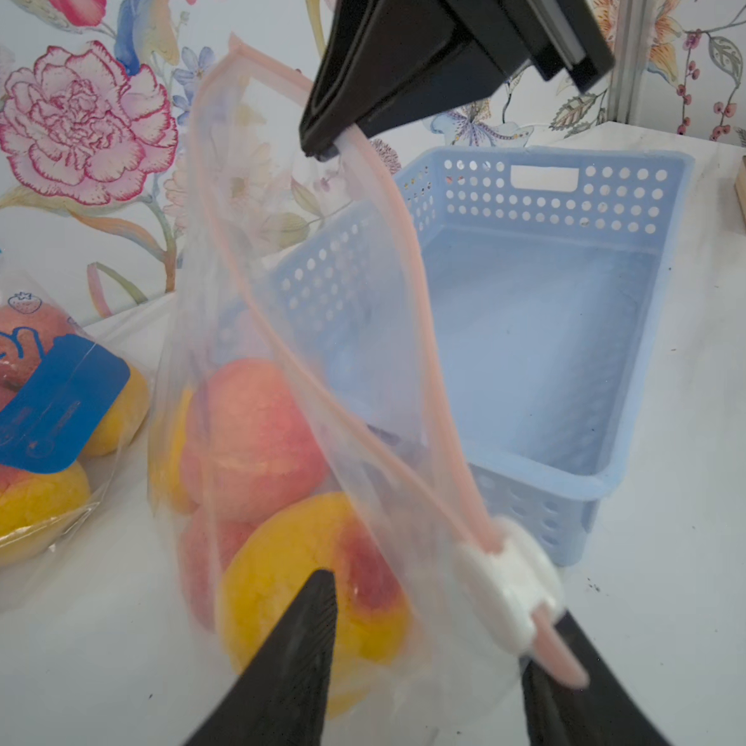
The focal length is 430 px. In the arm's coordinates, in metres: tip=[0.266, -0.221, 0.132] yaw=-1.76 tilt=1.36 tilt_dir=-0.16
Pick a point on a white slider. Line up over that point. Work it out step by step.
White slider: at (508, 591)
Where the gripper would land: (465, 740)
Gap right in the image ≈ 0.016 m
Gap up in the image ≈ -0.011 m, after correcting for the viewing angle (in raw pixels, the point is above the landing spot)
Image right, in the arm's axes = (cos(yaw), sin(yaw)) = (cos(-1.76), sin(-1.76)) = (-0.188, -0.982)
Image up, in the arm's axes = (-sin(yaw), cos(yaw)) = (0.982, -0.188)
Move = gap right · image right + gap up · image up = 0.016 · (-0.188, -0.982) + (-0.011) · (0.982, -0.188) = (-0.014, -0.014) m
Target = tip + move = (0.266, -0.221) + (-0.014, -0.014) = (0.252, -0.235) m
Distance to move = √((-0.014)² + (-0.014)²) = 0.01980 m
Lined up already (within 0.02 m)? 0.01980 < 0.02, so yes
